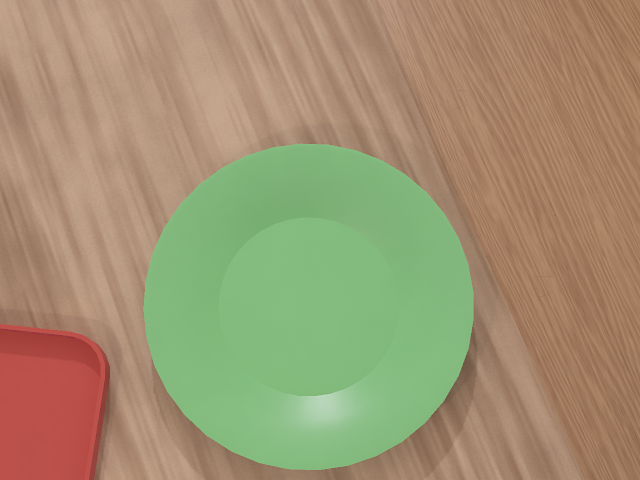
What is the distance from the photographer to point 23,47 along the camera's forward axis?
516 mm

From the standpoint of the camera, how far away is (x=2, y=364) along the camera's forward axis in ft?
1.556

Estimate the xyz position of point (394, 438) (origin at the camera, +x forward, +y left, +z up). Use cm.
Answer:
(45.4, -3.6, -9.5)

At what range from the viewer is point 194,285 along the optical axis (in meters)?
0.477

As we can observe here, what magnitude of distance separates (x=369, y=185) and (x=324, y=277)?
2.07 inches

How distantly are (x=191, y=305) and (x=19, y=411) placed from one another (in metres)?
0.099

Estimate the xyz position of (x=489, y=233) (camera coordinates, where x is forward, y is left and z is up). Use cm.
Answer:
(142.4, -25.4, 1.0)

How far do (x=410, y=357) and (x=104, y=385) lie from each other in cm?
15.1

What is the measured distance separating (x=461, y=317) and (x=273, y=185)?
0.382 feet

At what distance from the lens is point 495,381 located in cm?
47.9

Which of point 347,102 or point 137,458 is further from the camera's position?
point 347,102

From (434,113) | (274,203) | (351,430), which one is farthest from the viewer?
(434,113)

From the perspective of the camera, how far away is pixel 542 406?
1.562 feet

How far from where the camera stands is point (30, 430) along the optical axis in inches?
18.40

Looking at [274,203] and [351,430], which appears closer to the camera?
[351,430]

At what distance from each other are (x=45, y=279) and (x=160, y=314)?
0.067m

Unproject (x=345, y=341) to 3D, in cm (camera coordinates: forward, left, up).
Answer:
(47.8, -1.3, -5.1)

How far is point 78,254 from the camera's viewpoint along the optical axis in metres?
0.491

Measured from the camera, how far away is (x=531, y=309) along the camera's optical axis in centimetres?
139.8

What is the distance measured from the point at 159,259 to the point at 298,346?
82 mm

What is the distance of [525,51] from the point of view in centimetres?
149.1

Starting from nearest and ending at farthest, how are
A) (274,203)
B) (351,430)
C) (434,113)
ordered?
(351,430) < (274,203) < (434,113)
